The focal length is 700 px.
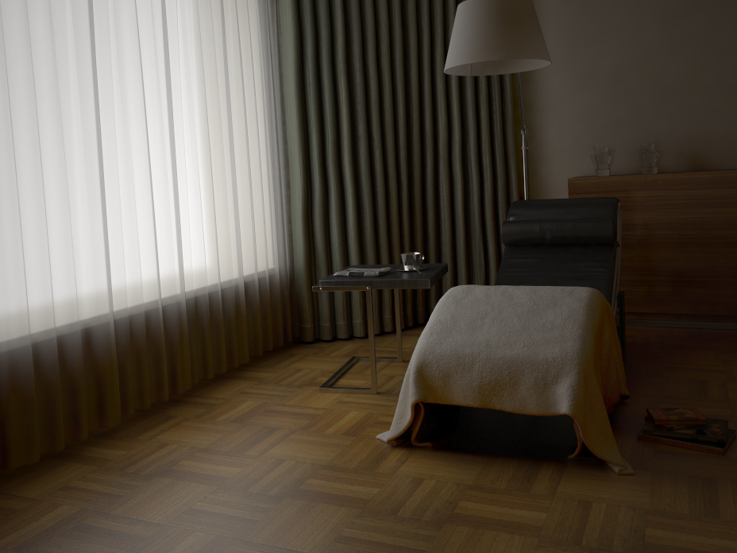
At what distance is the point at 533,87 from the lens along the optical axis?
4641mm

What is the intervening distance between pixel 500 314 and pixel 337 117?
6.52 feet

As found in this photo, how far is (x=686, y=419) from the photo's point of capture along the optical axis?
8.18 ft

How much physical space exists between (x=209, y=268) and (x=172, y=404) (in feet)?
2.20

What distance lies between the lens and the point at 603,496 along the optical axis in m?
2.14

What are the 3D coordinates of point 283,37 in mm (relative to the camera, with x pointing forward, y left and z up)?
(3968, 490, 1380)

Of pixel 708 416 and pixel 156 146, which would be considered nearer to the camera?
pixel 708 416

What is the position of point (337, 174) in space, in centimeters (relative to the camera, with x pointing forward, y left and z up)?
(412, 18, 60)

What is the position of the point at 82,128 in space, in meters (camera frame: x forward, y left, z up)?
(2.70, 1.11, 0.58)

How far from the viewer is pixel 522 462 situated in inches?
94.8

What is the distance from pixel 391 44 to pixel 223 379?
7.26 feet

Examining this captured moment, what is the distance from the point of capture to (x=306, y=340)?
166 inches

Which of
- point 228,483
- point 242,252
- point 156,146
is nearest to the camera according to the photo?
point 228,483

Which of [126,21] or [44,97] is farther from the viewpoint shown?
[126,21]

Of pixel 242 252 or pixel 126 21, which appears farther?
pixel 242 252

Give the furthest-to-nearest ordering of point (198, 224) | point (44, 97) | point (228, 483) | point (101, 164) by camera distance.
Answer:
point (198, 224) > point (101, 164) > point (44, 97) > point (228, 483)

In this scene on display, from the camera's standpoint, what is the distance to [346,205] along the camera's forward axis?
4.17m

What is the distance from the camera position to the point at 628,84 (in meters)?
4.40

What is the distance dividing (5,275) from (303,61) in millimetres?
2196

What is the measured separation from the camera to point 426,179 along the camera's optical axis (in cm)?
443

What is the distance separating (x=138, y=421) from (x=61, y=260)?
80 centimetres

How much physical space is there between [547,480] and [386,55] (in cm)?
277

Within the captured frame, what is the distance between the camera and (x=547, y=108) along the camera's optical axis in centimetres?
463
